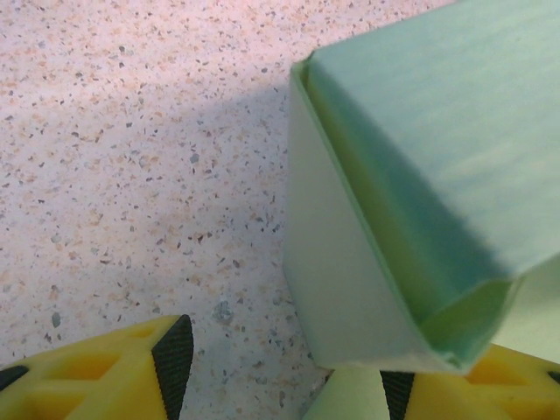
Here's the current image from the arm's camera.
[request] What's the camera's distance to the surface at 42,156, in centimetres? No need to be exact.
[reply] I'd say 16 cm.
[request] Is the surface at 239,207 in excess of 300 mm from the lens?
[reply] no
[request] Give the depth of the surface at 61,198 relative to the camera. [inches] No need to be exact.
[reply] Depth: 6 in.
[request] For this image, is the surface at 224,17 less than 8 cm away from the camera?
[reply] no
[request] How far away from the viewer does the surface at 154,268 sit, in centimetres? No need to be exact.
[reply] Roughly 14 cm.
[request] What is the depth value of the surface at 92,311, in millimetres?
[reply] That's 130 mm.
